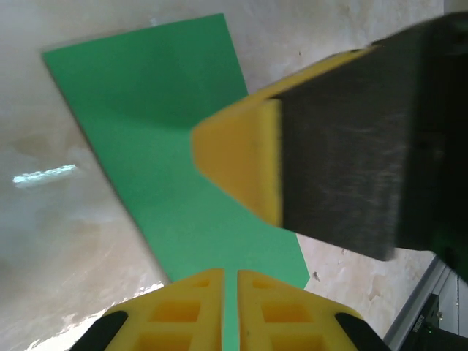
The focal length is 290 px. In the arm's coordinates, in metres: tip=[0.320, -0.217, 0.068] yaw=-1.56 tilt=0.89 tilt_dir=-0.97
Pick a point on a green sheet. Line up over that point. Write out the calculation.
Green sheet: at (137, 88)
Going straight down, the gripper lands at: (146, 250)
Offset right in the image ≈ -0.005 m
Offset up in the image ≈ 0.073 m
Image right, in the arm's axes = (cos(yaw), sin(yaw)) = (cos(-1.56), sin(-1.56)) = (0.011, -1.000)
Image up, in the arm's axes = (-sin(yaw), cos(yaw)) = (1.000, 0.011)
Move = offset right × image right + offset up × image up = -0.005 × (0.011, -1.000) + 0.073 × (1.000, 0.011) = (0.073, 0.006) m
Target = tip + move = (0.320, -0.217) + (0.073, 0.006) = (0.393, -0.211) m
Length of the move = √(0.073² + 0.006²) = 0.073 m
Already lined up (within 0.02 m)? 0.073 ≥ 0.02, so no
